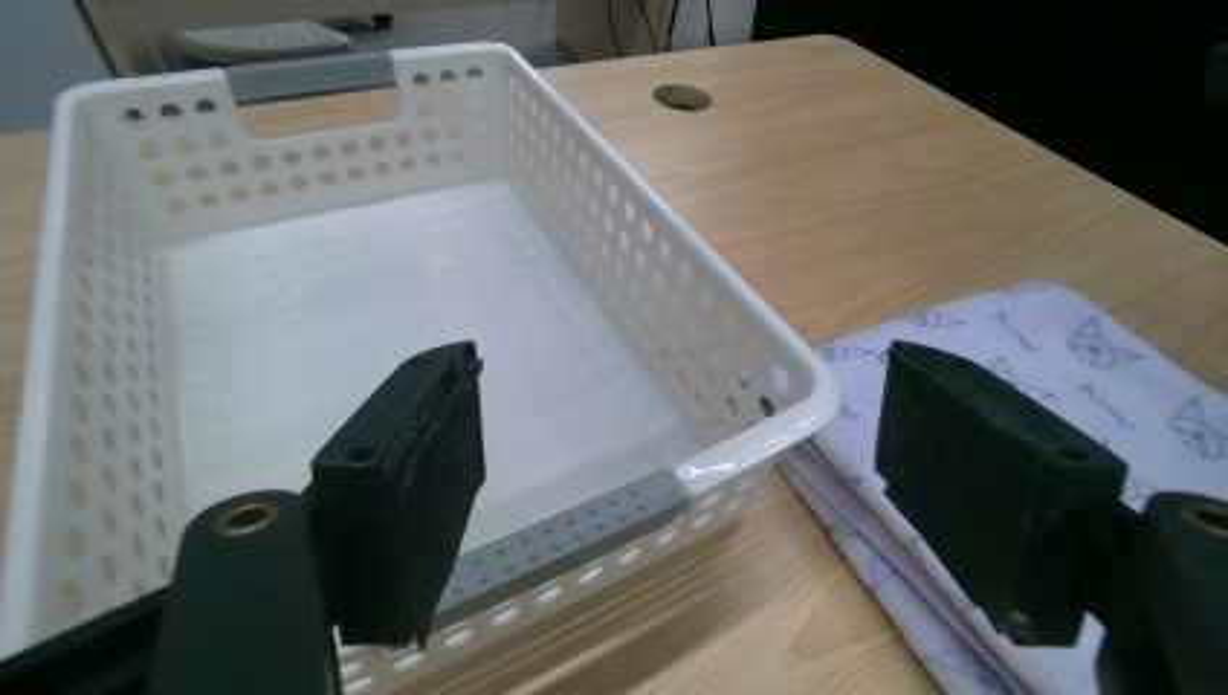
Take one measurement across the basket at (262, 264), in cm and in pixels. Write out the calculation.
Physical size ≈ 23.3 cm
Opposite edges: (32, 322), (828, 415)
Size in the image = √((828 − 32)² + (415 − 322)²) = 801 px
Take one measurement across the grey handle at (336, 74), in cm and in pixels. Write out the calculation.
Physical size ≈ 7.6 cm
Opposite edges: (234, 85), (392, 69)
Size in the image = √((392 − 234)² + (85 − 69)²) = 159 px
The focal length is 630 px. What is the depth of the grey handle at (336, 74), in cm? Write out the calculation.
Depth = focal length × physical size / size in the image = 630 × 7.6 / 159 = 30.1 cm
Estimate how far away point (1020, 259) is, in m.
0.396
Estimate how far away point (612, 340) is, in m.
0.311
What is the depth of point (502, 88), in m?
0.361
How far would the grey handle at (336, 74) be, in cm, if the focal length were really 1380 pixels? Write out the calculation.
Depth = focal length × physical size / size in the image = 1380 × 7.6 / 159 = 66.0 cm
